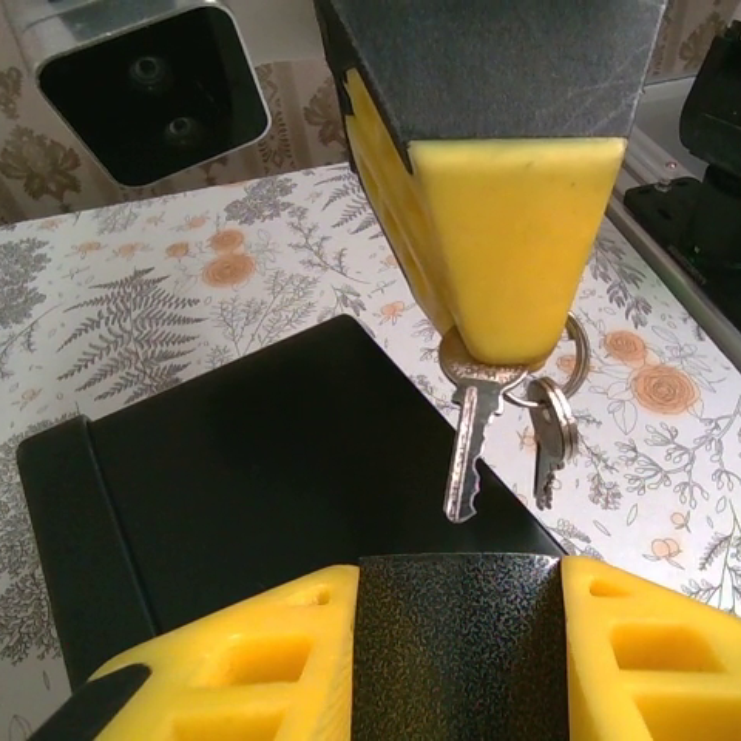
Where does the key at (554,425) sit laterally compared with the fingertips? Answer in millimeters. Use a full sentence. Relative to the jaws, the side-to-side position of the key at (554,425) is 18 millimeters right.
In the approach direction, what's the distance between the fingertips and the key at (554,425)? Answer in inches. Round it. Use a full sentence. In the gripper's forward direction, the gap from the tips to the key at (554,425) measures 1 inch.
